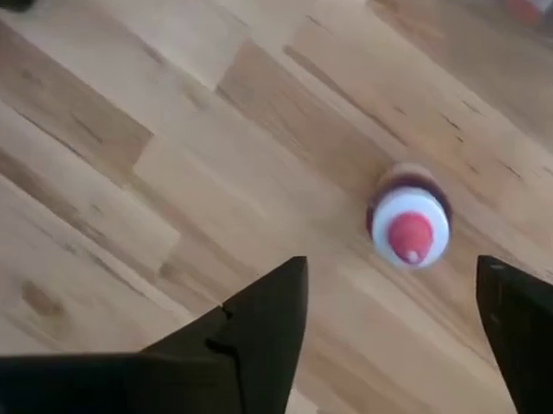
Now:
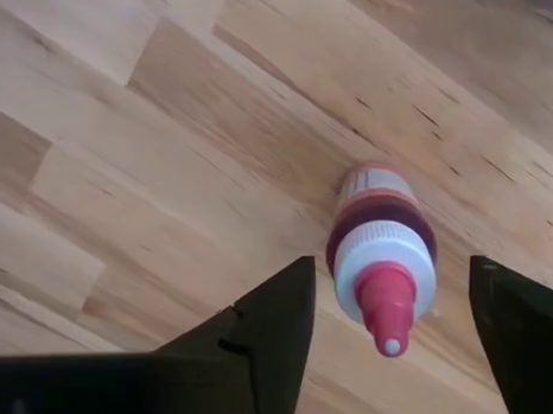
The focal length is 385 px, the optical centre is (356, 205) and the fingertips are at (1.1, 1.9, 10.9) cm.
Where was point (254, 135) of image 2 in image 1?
[311, 134]
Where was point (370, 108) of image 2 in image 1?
[406, 115]
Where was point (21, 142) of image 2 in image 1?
[130, 132]
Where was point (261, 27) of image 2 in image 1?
[321, 48]
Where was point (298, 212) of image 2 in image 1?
[341, 199]
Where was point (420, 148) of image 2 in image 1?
[445, 150]
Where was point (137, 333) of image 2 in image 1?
[197, 295]
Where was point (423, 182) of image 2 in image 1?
[446, 178]
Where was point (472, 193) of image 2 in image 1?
[488, 190]
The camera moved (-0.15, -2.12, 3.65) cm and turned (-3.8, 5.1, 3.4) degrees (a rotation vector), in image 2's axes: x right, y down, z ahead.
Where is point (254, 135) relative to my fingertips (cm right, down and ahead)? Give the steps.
In image 1: (311, 134)
Lens distortion: small
Corrected for the turn = (311, 134) rotated by (3.8, -5.1, -3.4) degrees = (270, 110)
Parallax in y = 110 - 135 = -25 px
Pixels from centre = 110 - 205 = -95 px
Depth = (focal length * move down - pixels from centre * move ahead) / parallax = (385 * (-2.12) - (-95) * 3.65) / (-25) = (-816.2 - (-346.75)) / (-25) = -469.45 / (-25) = 18.8 cm
Right of the camera = (x - centre x) * depth / focal length = (254 - 356) * 18.8 / 385 = -5.0 cm
Down from the camera = (y - centre y) * depth / focal length = (135 - 205) * 18.8 / 385 = -3.4 cm
From the fingertips = (right, down, depth) - fingertips = (-5.0, -3.4, 18.8) - (1.1, 1.9, 10.9) = (-6.1, -5.3, 7.9) cm
Would the fingertips close on that exact spot? no
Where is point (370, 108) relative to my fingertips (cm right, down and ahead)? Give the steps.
In image 1: (406, 115)
Lens distortion: small
Corrected for the turn = (406, 115) rotated by (3.8, -5.1, -3.4) degrees = (366, 86)
Parallax in y = 86 - 108 = -22 px
Pixels from centre = 86 - 205 = -119 px
Depth = (focal length * move down - pixels from centre * move ahead) / parallax = (385 * (-2.12) - (-119) * 3.65) / (-22) = (-816.2 - (-434.35)) / (-22) = -381.85 / (-22) = 17.4 cm
Right of the camera = (x - centre x) * depth / focal length = (370 - 356) * 17.4 / 385 = 0.6 cm
Down from the camera = (y - centre y) * depth / focal length = (108 - 205) * 17.4 / 385 = -4.4 cm
From the fingertips = (right, down, depth) - fingertips = (0.6, -4.4, 17.4) - (1.1, 1.9, 10.9) = (-0.5, -6.3, 6.5) cm
Would the fingertips close on that exact spot? no
